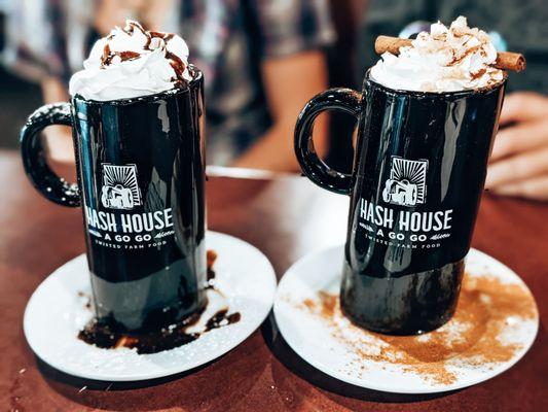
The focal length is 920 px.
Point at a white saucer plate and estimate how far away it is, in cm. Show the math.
Position in the image: (370, 369)
Opposite edges: (276, 317), (528, 346)
Size in pixels = √((528 - 276)² + (346 - 317)²) = 254 px
Actual size ≈ 16.2 cm
Depth = focal length × actual size / size in pixels = 920 × 16.2 / 254 = 58.7 cm
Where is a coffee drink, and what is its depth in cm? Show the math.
Position in the image: (412, 178)
Opposite edges: (385, 330), (440, 24)
Size in pixels = √((440 - 385)² + (330 - 24)²) = 311 px
Actual size ≈ 18.4 cm
Depth = focal length × actual size / size in pixels = 920 × 18.4 / 311 = 54.4 cm
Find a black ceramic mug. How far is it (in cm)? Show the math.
Position in the image: (134, 200)
Opposite edges: (113, 101), (160, 325)
Size in pixels = √((160 - 113)² + (325 - 101)²) = 229 px
Actual size ≈ 13.9 cm
Depth = focal length × actual size / size in pixels = 920 × 13.9 / 229 = 55.8 cm
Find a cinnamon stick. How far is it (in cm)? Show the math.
Position in the image: (500, 63)
Opposite edges: (375, 42), (524, 63)
Size in pixels = √((524 - 375)² + (63 - 42)²) = 150 px
Actual size ≈ 8.9 cm
Depth = focal length × actual size / size in pixels = 920 × 8.9 / 150 = 54.6 cm
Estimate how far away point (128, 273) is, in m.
0.576
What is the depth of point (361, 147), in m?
0.562
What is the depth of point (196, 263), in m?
0.604
